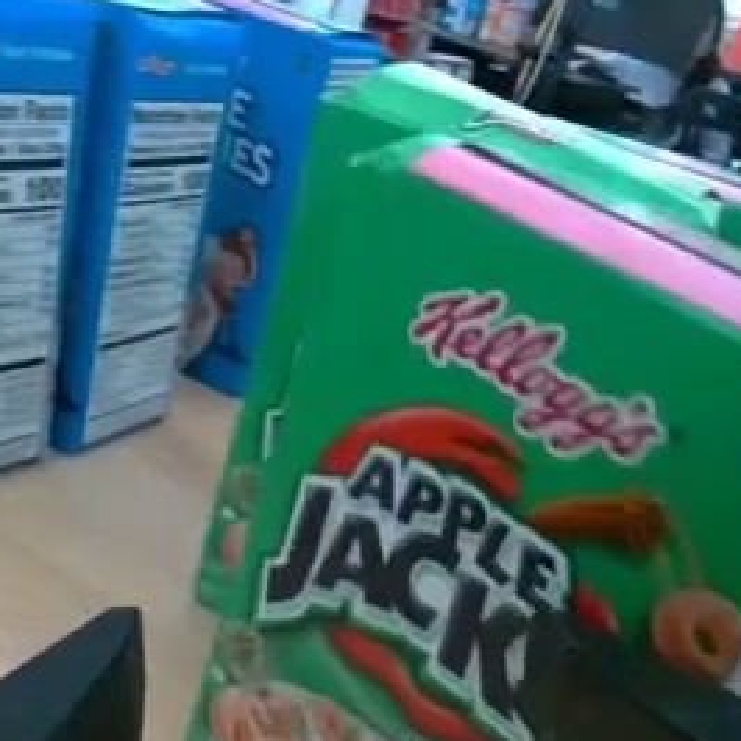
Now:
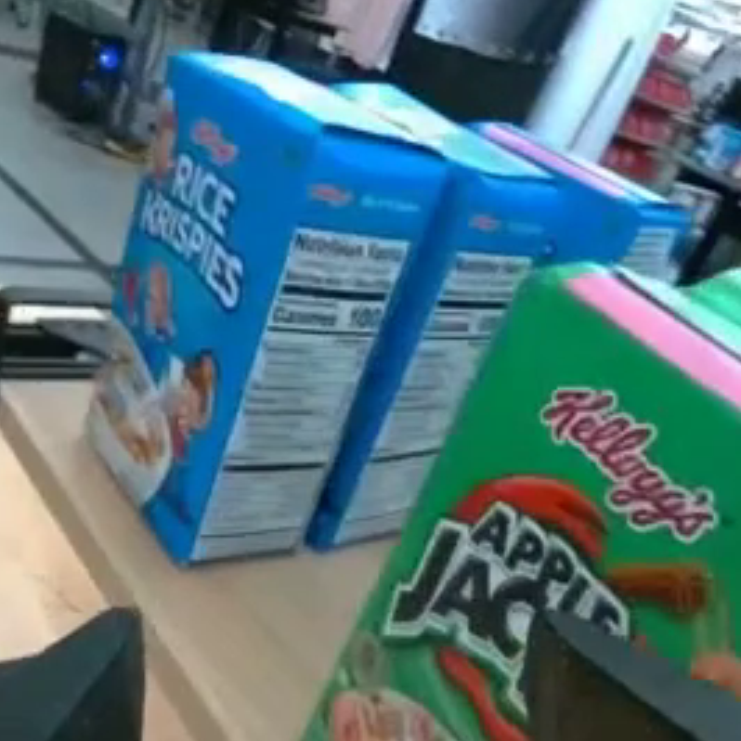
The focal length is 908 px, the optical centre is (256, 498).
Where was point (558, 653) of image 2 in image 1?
on the gripper
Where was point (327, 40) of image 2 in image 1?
out of view
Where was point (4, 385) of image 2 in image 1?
out of view
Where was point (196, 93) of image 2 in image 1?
out of view
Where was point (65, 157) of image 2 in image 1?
out of view
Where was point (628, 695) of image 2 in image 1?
on the gripper
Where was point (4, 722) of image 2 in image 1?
on the gripper
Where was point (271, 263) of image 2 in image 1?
out of view
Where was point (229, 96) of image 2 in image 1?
out of view
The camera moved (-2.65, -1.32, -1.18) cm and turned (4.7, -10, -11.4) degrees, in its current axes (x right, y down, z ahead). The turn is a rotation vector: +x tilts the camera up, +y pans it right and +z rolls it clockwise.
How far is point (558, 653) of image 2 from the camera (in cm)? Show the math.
Same point in image 1: it moves with the camera, so can't triangulate
Depth by eye ≈ 9.6 cm
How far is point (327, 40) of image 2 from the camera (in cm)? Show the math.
Same point in image 1: out of view, so can't triangulate
Depth by eye ≈ 458.4 cm
